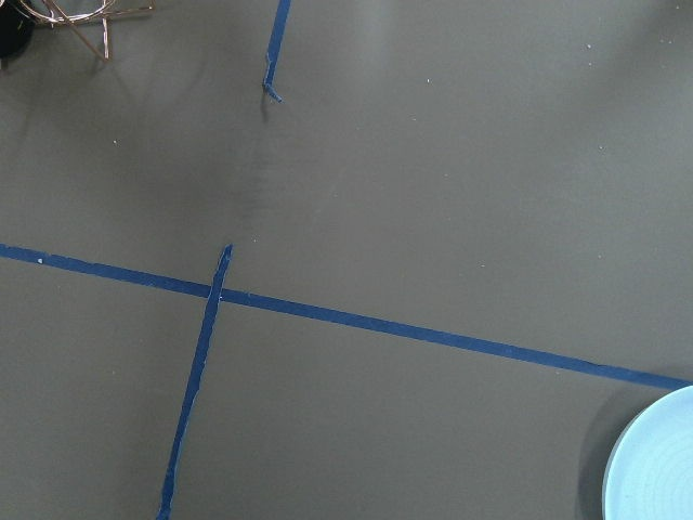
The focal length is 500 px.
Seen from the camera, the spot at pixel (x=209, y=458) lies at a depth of 375 mm.
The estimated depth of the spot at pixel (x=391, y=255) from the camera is 405 mm.
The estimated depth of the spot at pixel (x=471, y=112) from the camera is 426 mm.
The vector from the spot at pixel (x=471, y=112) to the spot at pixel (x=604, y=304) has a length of 192 mm.
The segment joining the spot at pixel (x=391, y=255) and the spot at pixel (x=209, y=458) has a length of 208 mm.
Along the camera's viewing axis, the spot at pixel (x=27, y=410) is 375 mm out.
